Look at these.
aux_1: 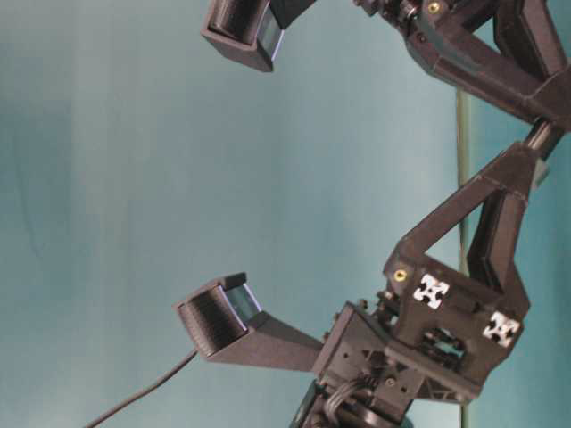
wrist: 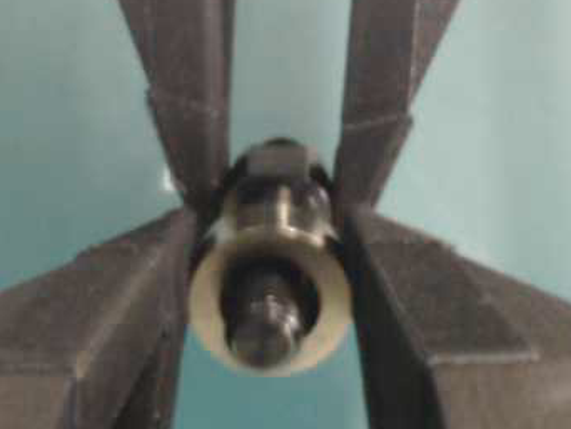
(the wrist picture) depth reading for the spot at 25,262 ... 0.228 metres
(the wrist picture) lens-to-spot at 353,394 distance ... 0.226 metres
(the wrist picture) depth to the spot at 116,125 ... 0.247 metres
